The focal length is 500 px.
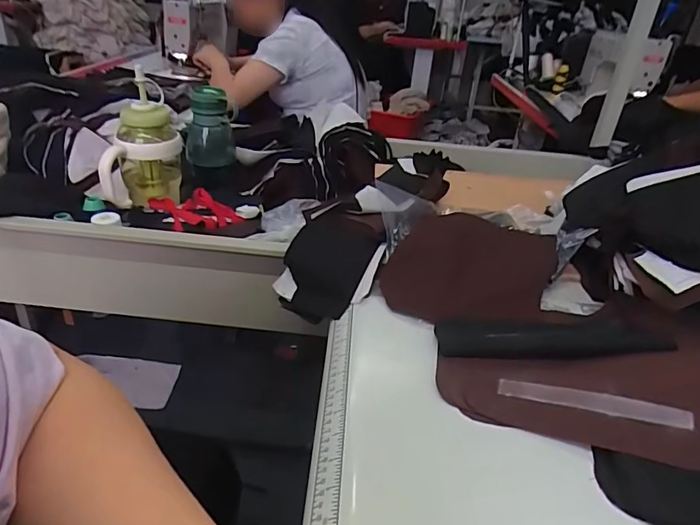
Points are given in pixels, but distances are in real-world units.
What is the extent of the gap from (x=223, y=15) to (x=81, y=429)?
1.582m

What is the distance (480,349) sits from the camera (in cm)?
50.4

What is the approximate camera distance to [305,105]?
5.020 ft

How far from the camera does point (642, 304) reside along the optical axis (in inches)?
20.41

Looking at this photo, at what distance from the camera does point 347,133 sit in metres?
1.005

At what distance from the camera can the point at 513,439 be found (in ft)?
1.363

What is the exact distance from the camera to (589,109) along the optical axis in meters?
1.288

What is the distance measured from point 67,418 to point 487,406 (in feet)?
1.084

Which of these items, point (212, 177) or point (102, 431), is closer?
point (102, 431)

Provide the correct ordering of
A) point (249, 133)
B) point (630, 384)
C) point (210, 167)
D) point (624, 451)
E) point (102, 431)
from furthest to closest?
point (249, 133) → point (210, 167) → point (630, 384) → point (624, 451) → point (102, 431)

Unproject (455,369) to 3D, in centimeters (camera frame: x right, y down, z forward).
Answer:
(10.2, 10.3, 48.4)

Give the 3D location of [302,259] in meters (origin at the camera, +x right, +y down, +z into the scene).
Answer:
(-0.060, -0.003, 0.625)

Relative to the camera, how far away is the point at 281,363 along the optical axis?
1.655 metres

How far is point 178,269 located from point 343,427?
1.242 ft

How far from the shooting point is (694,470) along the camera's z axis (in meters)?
0.384

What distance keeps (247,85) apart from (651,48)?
1.209 m

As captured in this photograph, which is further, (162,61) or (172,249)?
(162,61)

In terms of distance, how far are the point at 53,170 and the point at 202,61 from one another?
29.33 inches

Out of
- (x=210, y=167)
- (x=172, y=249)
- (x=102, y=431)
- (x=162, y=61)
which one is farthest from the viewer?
(x=162, y=61)

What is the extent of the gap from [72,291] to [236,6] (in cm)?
106.8

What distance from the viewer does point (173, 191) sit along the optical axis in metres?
0.850

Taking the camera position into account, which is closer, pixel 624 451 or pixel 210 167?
pixel 624 451

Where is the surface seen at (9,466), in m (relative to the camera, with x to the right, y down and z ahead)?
(-0.170, 0.102, 0.241)
